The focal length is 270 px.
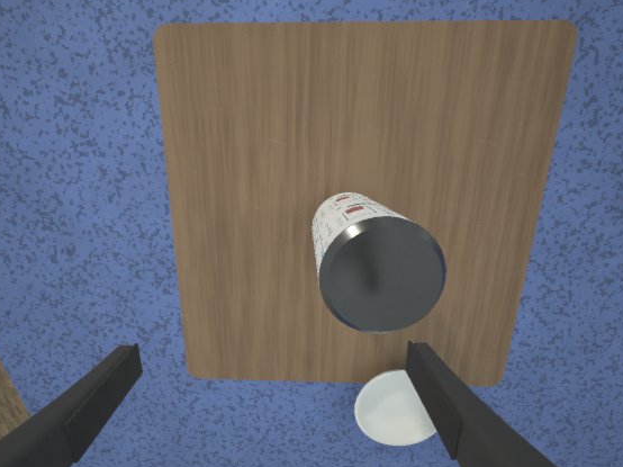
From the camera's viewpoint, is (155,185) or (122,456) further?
(122,456)

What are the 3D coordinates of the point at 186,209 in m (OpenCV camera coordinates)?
(-0.122, -0.023, 0.247)

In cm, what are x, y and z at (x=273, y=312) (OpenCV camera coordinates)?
(-4.2, 8.1, 27.8)

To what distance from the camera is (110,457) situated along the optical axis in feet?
1.061

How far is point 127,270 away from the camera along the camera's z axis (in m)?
0.262

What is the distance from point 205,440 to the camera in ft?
1.051

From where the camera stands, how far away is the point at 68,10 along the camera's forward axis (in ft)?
0.663

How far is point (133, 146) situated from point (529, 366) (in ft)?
1.500

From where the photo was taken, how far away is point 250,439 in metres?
0.321

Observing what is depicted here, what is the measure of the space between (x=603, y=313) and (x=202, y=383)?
16.75 inches

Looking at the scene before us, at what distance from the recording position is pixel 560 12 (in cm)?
22.0

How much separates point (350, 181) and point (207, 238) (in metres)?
0.147

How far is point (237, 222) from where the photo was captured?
25.2 centimetres

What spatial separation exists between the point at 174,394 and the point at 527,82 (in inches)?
18.26

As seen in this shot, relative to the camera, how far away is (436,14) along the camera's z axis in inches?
8.49

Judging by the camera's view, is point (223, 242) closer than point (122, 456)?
Yes
